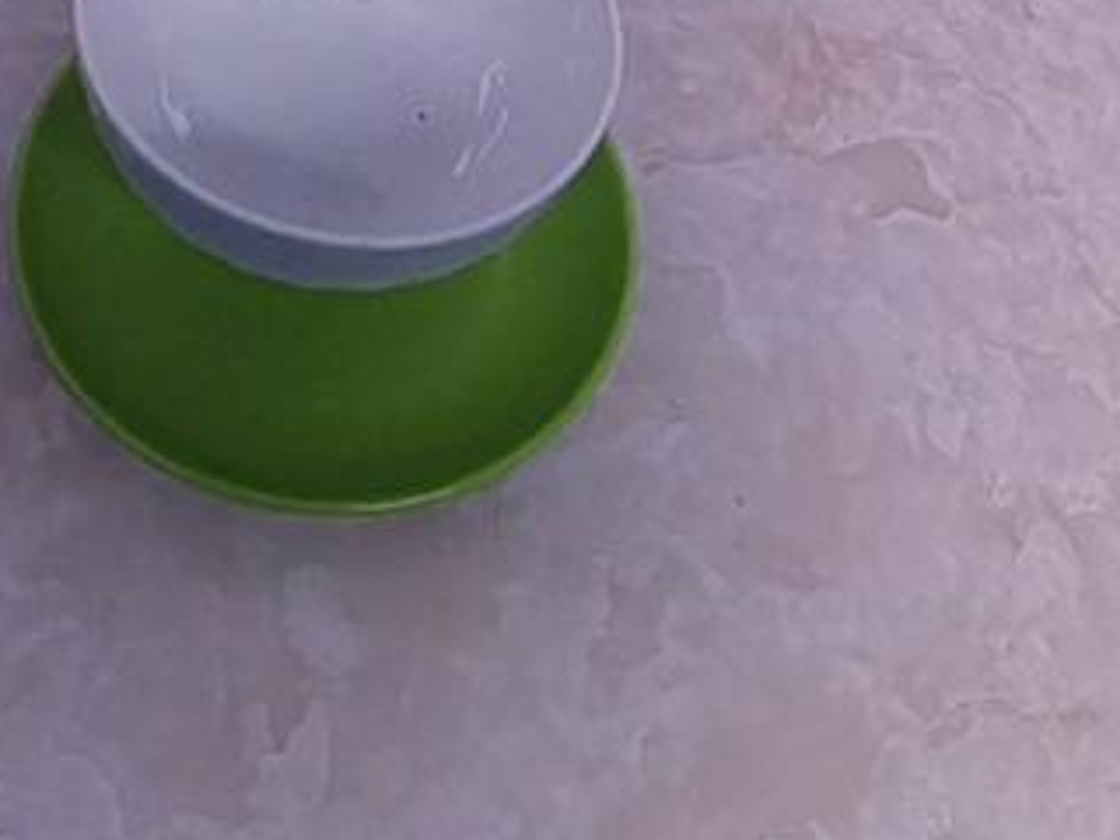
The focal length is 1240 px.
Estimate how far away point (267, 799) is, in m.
0.26
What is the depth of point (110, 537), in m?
0.27
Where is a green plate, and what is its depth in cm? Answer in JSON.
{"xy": [281, 397], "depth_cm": 28.2}
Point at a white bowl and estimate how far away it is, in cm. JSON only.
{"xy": [351, 22], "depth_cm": 28.9}
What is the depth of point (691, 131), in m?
0.34
